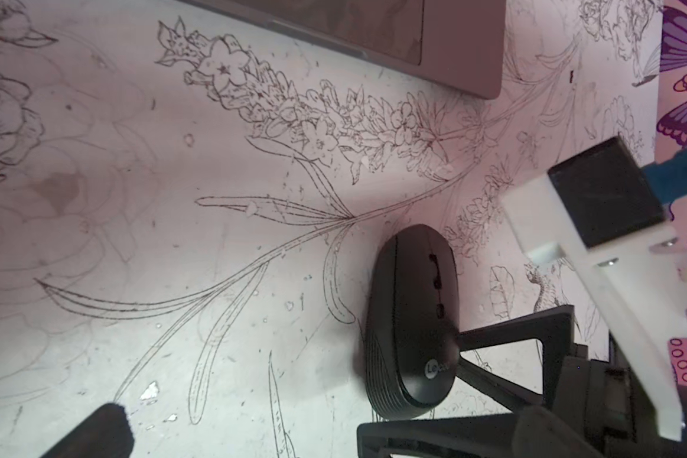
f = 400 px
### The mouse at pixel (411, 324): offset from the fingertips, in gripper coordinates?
Right by 4.3 centimetres, down by 5.2 centimetres and forward by 9.0 centimetres

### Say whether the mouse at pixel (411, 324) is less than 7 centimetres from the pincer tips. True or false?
False

